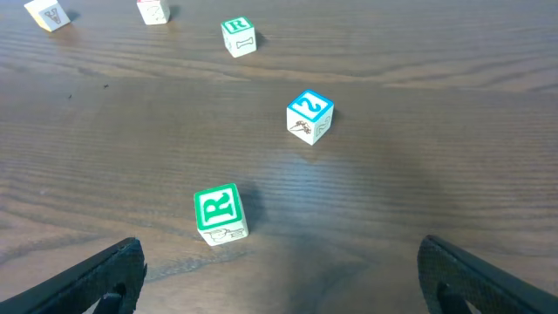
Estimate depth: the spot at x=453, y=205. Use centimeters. 21.4cm
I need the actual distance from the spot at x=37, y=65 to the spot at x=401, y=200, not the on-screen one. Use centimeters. 43.2cm
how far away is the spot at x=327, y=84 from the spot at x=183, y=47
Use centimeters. 18.6cm
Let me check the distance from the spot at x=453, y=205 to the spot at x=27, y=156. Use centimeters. 37.2cm
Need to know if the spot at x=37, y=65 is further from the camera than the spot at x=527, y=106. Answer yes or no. Yes
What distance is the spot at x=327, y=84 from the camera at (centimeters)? 29.8cm
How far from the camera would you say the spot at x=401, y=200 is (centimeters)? 21.9cm
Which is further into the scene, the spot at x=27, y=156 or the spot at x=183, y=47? The spot at x=183, y=47
